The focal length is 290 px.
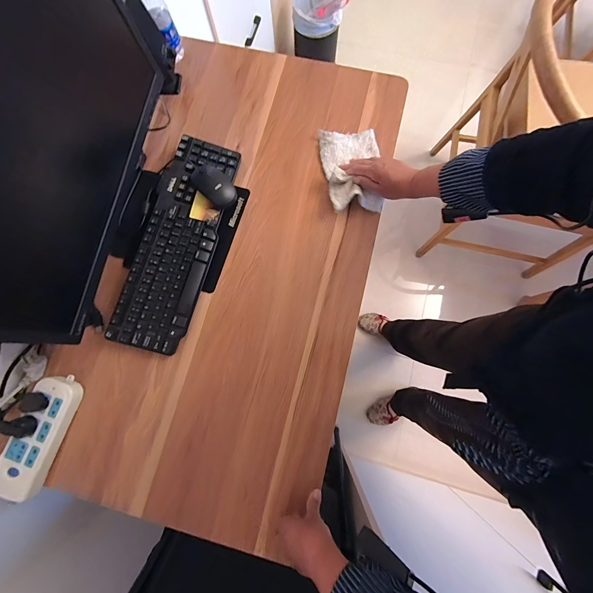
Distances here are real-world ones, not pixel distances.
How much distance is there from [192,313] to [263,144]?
0.396 metres

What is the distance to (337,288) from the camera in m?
0.571

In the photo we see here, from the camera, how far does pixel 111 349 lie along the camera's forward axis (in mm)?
554

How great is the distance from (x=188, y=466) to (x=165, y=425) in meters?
0.081

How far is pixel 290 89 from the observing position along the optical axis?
0.657 m

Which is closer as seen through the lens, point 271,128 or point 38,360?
point 38,360

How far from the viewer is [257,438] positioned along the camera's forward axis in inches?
20.83

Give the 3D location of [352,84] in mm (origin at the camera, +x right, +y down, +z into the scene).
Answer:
(126, -482, 651)

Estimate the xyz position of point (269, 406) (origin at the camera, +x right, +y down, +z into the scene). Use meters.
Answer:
(-0.052, 0.209, 0.545)

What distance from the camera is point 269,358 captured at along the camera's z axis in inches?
22.01

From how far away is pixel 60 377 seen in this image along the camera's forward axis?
52.9cm

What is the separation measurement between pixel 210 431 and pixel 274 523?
0.612 feet

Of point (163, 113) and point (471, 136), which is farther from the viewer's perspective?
point (471, 136)

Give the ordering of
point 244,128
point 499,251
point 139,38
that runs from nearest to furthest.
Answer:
point 139,38 → point 244,128 → point 499,251

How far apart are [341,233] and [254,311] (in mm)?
235

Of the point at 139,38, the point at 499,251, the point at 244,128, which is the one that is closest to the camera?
the point at 139,38

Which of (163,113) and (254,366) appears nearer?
(254,366)

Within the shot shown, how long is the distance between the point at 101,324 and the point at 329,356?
0.441m

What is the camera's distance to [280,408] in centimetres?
54.2

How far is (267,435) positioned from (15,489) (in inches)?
16.46

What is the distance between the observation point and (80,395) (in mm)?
526

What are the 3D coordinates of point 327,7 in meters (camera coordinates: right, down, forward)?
(0.137, -1.271, 1.258)

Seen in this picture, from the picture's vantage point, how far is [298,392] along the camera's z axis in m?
0.544
